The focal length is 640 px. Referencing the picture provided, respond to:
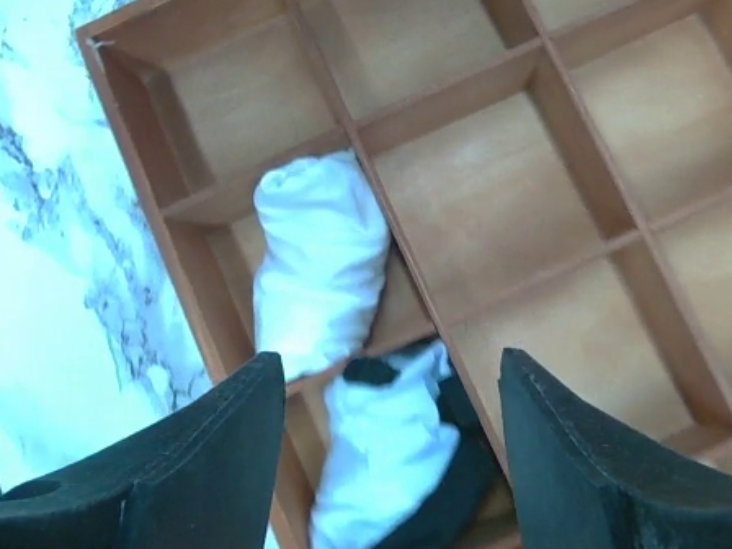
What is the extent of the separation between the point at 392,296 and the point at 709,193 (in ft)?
0.478

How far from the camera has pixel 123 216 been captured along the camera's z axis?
316mm

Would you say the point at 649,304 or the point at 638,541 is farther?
the point at 649,304

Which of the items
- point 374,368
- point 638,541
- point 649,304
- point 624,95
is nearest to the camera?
point 638,541

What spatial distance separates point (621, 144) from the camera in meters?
0.278

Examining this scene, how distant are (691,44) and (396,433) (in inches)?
8.55

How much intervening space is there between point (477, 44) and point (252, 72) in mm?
107

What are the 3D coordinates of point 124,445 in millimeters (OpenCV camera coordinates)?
(-35, 25, 95)

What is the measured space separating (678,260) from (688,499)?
0.233 meters

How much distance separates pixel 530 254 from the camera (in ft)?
0.914

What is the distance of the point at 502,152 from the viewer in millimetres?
286

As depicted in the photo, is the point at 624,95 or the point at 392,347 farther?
the point at 624,95

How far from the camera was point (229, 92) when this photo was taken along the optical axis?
0.308 m

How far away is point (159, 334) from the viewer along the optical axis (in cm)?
30.7

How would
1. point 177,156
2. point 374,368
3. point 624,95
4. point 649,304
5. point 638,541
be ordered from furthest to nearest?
point 177,156
point 624,95
point 649,304
point 374,368
point 638,541

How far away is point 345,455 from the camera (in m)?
0.221

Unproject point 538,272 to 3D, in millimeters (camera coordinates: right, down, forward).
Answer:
(75, -1, 274)

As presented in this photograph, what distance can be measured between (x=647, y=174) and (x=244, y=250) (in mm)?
183

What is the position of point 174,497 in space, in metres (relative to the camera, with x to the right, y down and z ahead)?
(-0.024, 0.028, 0.082)

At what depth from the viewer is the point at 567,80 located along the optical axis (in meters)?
0.248

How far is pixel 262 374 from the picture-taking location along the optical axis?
12.8 cm

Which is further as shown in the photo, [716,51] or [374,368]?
[716,51]

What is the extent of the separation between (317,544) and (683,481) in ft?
0.570
